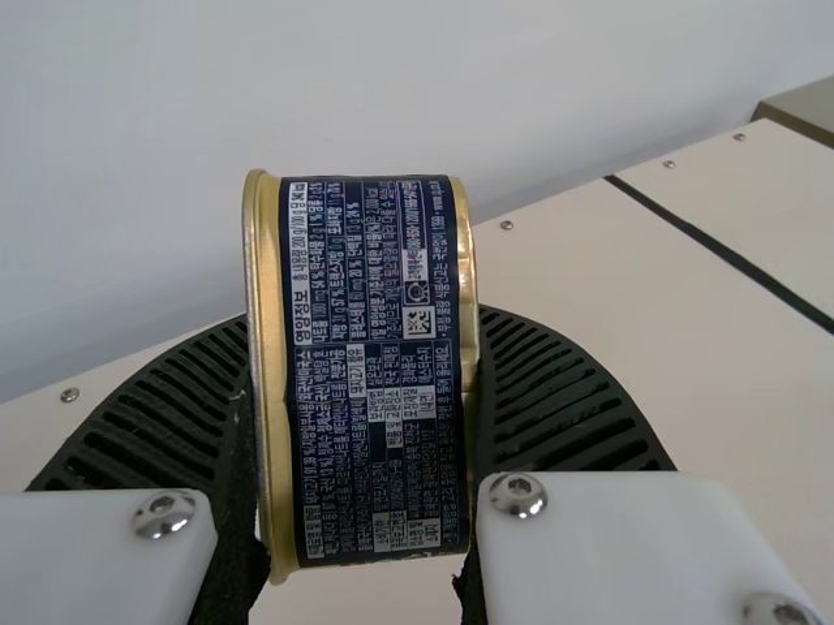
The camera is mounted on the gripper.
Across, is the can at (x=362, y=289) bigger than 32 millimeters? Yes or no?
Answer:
Yes
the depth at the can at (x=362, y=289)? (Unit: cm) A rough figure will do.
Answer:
The depth is 10 centimeters.
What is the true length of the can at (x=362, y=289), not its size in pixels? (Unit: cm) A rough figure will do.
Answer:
It comes to about 8 centimeters.
